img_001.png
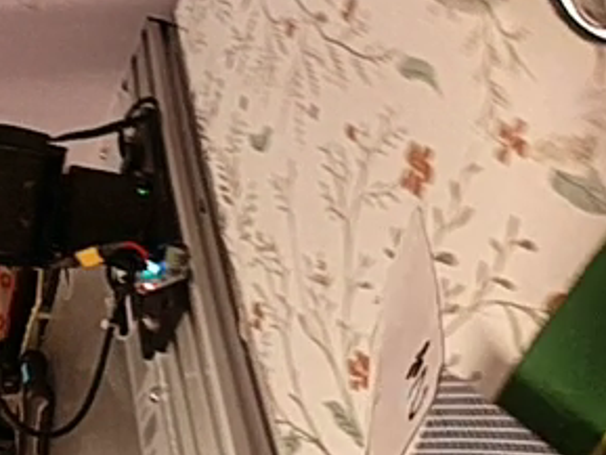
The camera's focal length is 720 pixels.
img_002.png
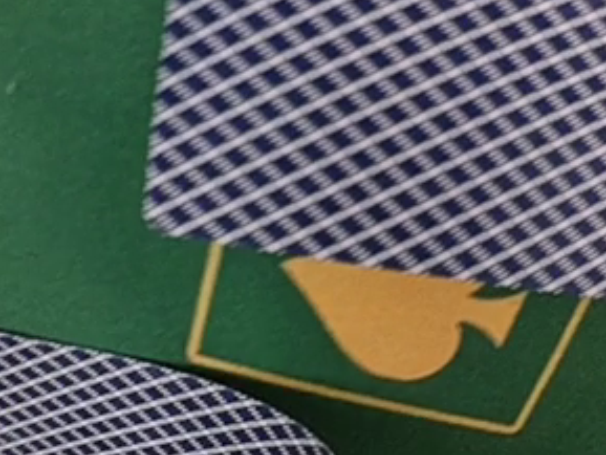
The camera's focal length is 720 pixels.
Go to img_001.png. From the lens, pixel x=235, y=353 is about 14.2 in away.
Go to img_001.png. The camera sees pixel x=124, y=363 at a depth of 20.4 in.
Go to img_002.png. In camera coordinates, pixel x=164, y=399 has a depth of 4.4 in.
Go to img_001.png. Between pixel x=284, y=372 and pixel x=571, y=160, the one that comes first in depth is pixel x=571, y=160.
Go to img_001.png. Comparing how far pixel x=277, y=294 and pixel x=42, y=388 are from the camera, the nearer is pixel x=277, y=294.
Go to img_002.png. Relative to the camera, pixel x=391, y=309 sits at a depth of 4.0 in.
